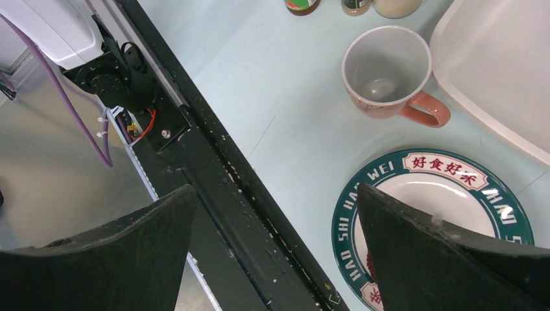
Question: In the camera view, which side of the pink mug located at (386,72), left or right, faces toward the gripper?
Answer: left

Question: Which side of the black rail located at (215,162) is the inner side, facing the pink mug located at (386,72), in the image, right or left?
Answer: right

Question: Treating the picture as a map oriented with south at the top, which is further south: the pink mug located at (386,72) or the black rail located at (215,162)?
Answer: the pink mug

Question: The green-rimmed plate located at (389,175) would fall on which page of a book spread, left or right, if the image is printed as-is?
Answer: right

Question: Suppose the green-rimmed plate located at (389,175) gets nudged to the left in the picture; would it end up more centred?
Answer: yes

